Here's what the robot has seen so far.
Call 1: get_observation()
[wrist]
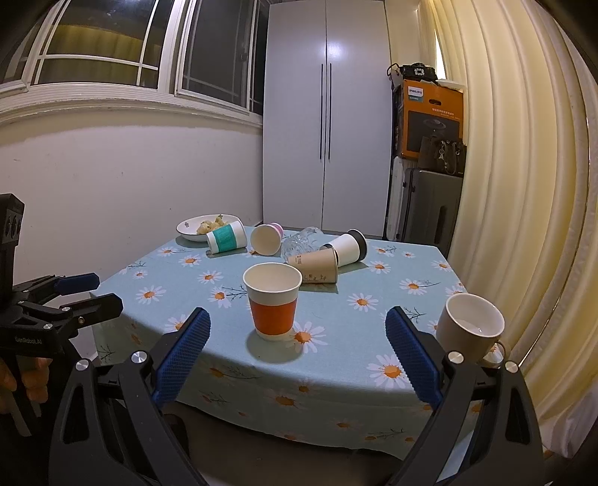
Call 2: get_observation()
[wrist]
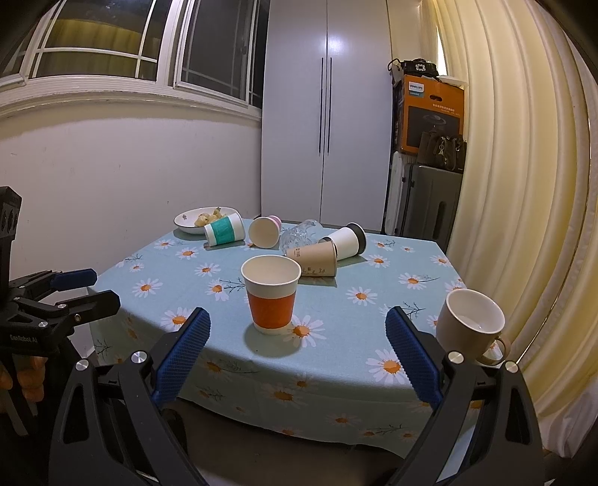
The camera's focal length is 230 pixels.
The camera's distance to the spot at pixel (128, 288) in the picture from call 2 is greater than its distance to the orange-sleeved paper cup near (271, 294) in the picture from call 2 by 10 centimeters.
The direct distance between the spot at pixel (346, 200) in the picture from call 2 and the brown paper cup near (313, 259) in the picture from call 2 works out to 143 centimeters.
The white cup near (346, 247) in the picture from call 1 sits 49 centimeters from the camera.
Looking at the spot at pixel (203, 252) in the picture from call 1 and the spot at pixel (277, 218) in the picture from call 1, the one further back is the spot at pixel (277, 218) in the picture from call 1.
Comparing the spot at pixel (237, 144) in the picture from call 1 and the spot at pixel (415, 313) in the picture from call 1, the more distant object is the spot at pixel (237, 144) in the picture from call 1.
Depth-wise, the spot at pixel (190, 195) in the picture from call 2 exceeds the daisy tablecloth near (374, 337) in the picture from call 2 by 78 centimeters.
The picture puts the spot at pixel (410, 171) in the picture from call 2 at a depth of 119 centimeters.
